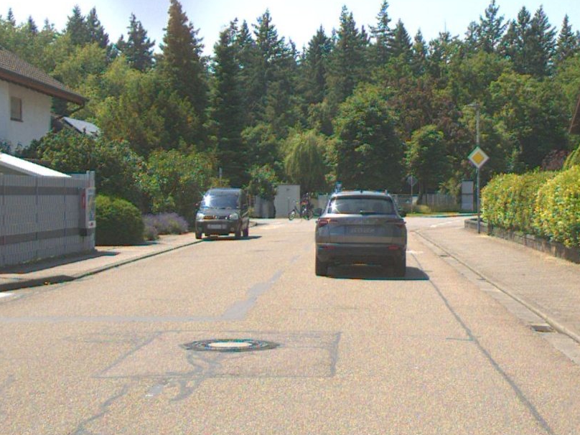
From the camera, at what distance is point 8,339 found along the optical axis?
485 inches

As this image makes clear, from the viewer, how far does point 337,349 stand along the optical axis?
1126 cm

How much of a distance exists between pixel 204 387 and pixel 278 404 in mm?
962

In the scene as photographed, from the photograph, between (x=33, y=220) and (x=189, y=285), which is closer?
(x=189, y=285)

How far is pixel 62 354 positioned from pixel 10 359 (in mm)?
566

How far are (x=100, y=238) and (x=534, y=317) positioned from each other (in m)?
23.3

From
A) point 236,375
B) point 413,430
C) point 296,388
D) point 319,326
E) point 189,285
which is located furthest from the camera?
point 189,285

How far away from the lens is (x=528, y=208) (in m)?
30.5

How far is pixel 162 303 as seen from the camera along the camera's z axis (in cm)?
1618

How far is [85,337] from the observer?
12390 mm

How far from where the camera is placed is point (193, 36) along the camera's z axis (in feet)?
220

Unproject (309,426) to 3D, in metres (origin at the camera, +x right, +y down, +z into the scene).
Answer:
(0.13, 1.31, 7.65)

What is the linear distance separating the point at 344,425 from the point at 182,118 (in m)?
55.5

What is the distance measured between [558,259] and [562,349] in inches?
585

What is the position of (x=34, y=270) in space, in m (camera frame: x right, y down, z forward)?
(-5.14, 1.01, 23.81)

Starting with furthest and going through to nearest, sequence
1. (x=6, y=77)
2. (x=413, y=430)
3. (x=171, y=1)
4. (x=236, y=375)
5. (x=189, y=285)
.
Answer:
1. (x=171, y=1)
2. (x=6, y=77)
3. (x=189, y=285)
4. (x=236, y=375)
5. (x=413, y=430)

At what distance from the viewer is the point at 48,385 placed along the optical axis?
934 cm

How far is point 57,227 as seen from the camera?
28985mm

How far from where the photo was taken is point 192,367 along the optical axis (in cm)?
1031

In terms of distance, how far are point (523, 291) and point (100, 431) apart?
1199 cm

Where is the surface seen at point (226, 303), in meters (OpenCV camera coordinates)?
(-0.87, 1.14, 16.18)

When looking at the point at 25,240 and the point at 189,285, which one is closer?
the point at 189,285
